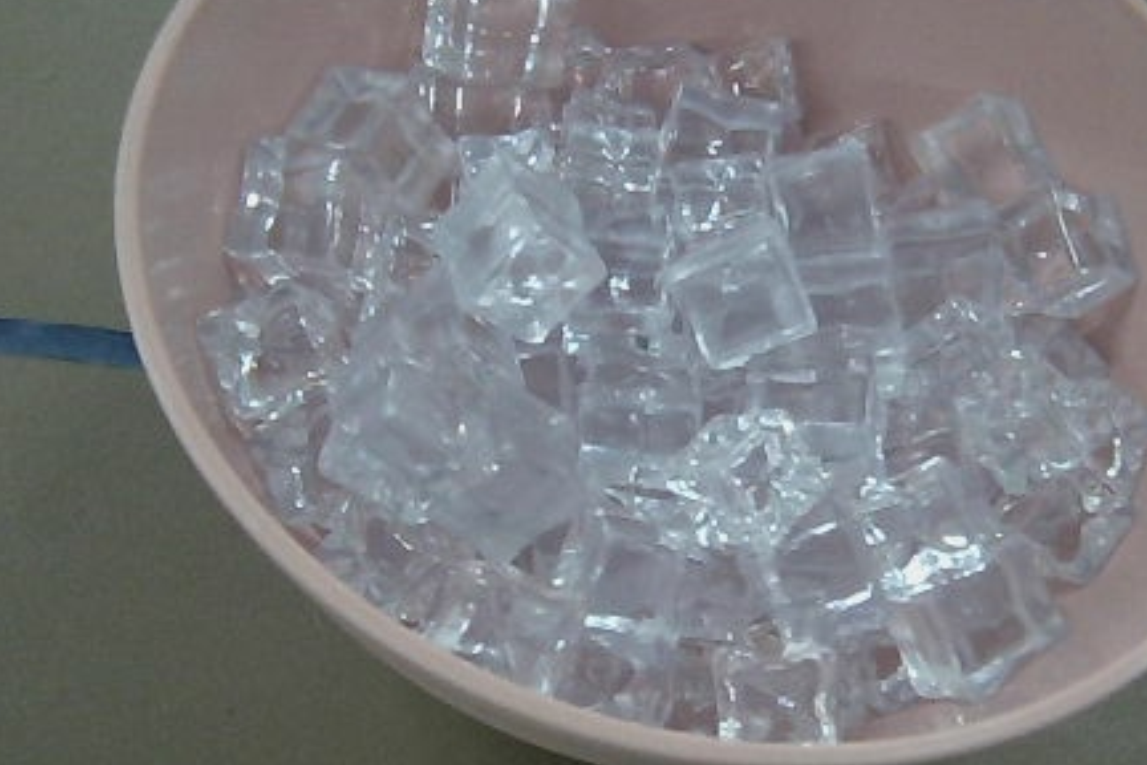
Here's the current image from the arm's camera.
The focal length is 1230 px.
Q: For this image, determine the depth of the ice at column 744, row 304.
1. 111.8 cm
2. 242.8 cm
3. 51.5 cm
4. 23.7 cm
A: 4
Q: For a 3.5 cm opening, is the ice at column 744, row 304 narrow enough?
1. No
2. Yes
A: 2
